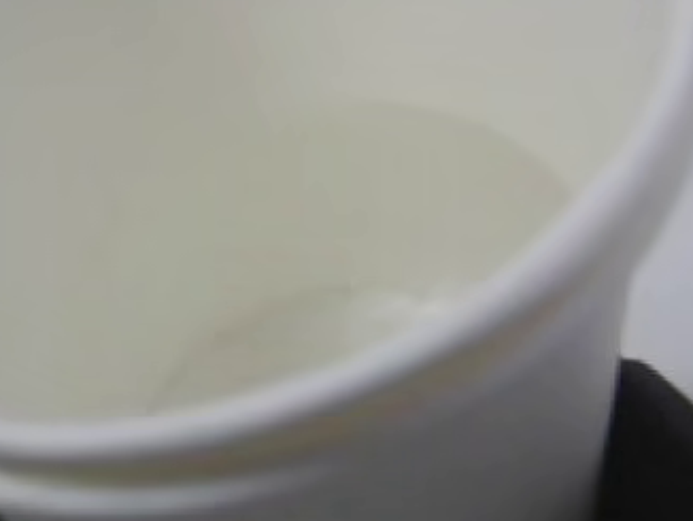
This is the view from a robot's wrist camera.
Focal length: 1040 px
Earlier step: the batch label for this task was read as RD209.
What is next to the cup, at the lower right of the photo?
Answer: A dark black object is next to the cup at the lower right.
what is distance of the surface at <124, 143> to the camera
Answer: 12.2 cm.
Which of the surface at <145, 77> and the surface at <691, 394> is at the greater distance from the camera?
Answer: The surface at <691, 394>.
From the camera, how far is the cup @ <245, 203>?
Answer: 13.5 cm.
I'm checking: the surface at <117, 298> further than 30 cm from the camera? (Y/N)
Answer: N.
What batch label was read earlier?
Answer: RD209
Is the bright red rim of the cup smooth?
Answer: The rim isn't red; it is white, and it looks smooth.
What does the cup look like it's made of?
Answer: Paper or plastic
